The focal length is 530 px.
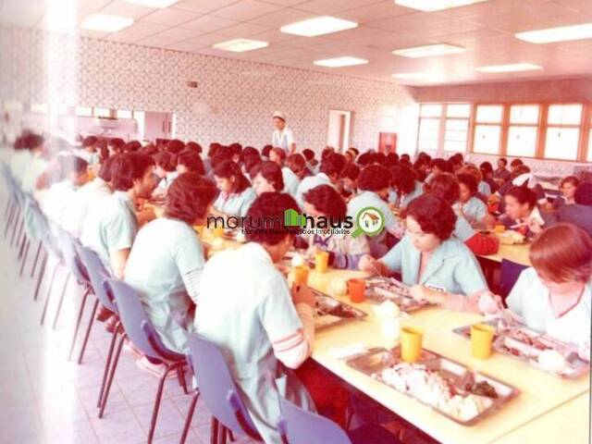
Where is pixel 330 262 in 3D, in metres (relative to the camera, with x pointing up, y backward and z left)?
(-0.19, -2.46, -0.16)

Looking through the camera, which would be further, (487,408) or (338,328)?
(338,328)

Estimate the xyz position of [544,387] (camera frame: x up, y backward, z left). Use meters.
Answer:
(-0.42, -1.34, -0.63)

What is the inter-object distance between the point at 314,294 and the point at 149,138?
21.8ft

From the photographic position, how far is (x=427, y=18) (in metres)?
4.74

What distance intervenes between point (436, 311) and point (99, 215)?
5.23 ft

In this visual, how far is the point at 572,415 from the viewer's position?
1.21 metres

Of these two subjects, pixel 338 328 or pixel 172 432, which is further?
pixel 172 432

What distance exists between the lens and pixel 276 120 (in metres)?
6.53

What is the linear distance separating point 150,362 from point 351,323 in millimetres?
806

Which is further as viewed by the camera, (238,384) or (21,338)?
(238,384)

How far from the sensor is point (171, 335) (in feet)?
6.41

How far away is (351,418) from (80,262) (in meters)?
1.47

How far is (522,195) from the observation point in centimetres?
348

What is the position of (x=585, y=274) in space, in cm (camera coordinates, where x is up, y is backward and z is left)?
(-15, -154, -84)

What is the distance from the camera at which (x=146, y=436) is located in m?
2.07

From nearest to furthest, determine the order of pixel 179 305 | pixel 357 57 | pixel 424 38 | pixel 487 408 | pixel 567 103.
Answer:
pixel 487 408
pixel 179 305
pixel 424 38
pixel 357 57
pixel 567 103

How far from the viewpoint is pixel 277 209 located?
167 cm

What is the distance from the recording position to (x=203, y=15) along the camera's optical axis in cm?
525

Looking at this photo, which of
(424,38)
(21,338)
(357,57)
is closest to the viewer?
(21,338)

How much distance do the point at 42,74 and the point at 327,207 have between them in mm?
2224

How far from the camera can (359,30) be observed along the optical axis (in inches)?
215

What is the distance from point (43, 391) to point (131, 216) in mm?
2053
